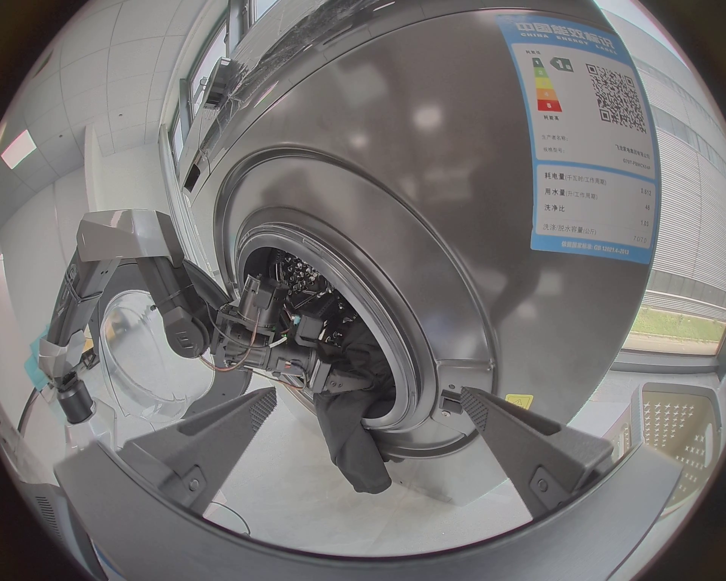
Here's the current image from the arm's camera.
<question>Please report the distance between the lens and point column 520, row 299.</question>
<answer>About 0.082 meters from the camera.</answer>
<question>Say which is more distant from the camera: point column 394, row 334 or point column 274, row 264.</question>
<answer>That would be point column 274, row 264.</answer>
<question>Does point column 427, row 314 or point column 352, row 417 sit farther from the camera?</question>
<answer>Point column 352, row 417 sits farther back.</answer>
